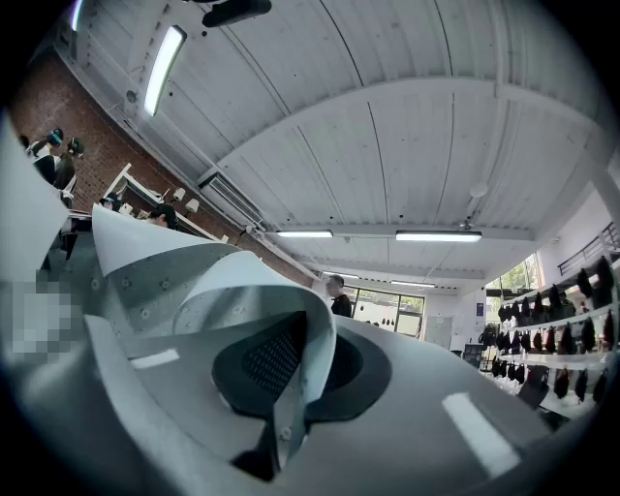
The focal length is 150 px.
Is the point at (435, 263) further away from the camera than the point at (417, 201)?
Yes.
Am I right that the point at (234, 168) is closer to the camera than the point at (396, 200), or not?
No.
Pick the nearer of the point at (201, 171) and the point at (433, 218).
The point at (433, 218).
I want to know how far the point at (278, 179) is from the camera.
213 cm.
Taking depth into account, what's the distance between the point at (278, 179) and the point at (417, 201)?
201 cm.
